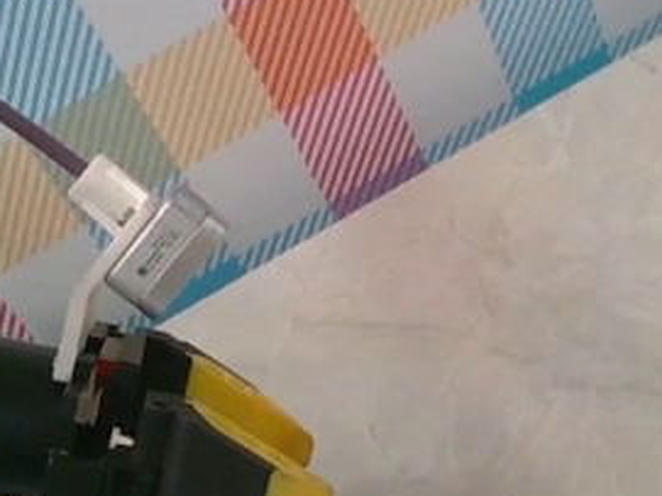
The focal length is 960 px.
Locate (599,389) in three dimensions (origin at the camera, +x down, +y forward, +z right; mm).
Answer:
(71, 476, 133)

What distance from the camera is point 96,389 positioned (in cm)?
32.2

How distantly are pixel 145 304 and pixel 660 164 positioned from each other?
1.296 feet

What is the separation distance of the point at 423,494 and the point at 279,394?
144 millimetres

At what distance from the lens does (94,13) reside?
67.9 cm

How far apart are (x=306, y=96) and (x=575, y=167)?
0.217m

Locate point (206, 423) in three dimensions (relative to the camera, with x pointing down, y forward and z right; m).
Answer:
(0.056, 0.304, -0.040)

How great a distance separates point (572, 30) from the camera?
0.787 metres

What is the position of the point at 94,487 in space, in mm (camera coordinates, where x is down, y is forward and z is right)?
(76, 299, -75)

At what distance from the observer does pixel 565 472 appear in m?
0.442

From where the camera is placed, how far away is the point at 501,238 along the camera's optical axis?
24.35 inches

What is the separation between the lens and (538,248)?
0.591m

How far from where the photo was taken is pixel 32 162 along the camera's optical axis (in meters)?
0.709

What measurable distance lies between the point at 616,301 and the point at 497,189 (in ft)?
0.546

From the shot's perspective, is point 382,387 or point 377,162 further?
point 377,162

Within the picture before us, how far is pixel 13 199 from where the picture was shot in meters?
0.717

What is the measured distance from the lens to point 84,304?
314 millimetres

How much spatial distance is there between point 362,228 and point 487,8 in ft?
0.674

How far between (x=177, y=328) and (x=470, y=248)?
8.95 inches
